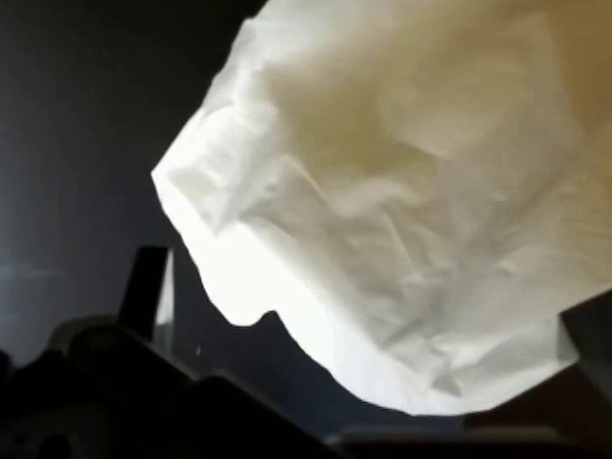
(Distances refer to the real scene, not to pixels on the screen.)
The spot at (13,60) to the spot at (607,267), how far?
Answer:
0.181 m
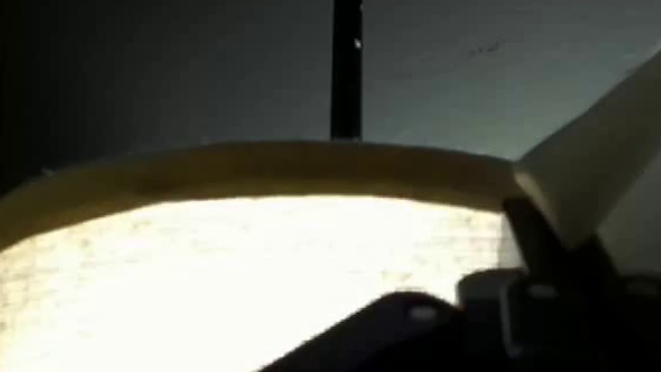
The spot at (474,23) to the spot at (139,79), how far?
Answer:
0.335 m
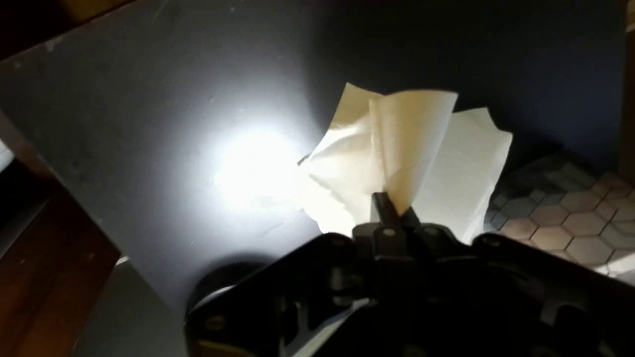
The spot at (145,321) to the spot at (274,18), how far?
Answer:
0.671 m
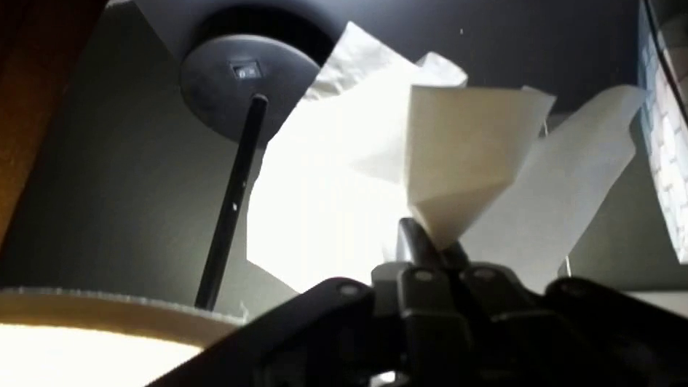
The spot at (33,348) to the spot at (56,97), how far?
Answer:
0.333 m
